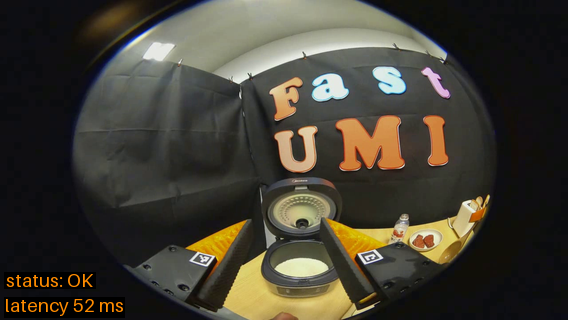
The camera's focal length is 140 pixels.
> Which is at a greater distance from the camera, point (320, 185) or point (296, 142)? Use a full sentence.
Measured from the camera, the farther of point (320, 185) and point (296, 142) is point (296, 142).
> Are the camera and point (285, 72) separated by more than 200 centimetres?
No.
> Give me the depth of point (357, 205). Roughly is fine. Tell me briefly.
Point (357, 205) is at a depth of 69 centimetres.
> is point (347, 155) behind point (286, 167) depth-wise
No.
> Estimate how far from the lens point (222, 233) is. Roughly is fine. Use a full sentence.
As far as I can tell, point (222, 233) is 11 centimetres from the camera.
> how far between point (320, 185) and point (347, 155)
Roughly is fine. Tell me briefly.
Going straight from point (320, 185) to point (347, 155) covers 47 centimetres.
